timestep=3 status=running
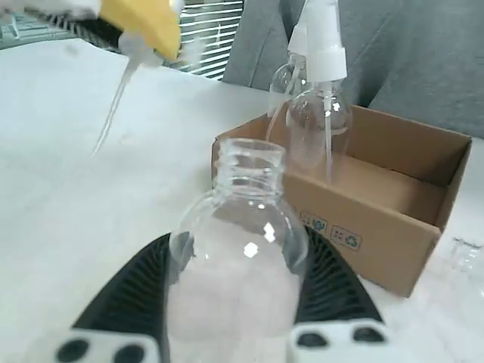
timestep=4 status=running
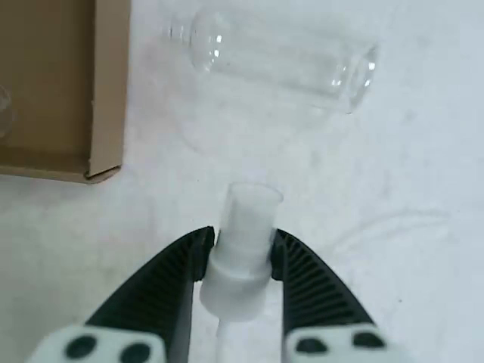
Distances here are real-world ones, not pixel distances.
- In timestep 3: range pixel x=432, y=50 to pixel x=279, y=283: 0.37 m
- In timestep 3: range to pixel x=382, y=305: 0.20 m
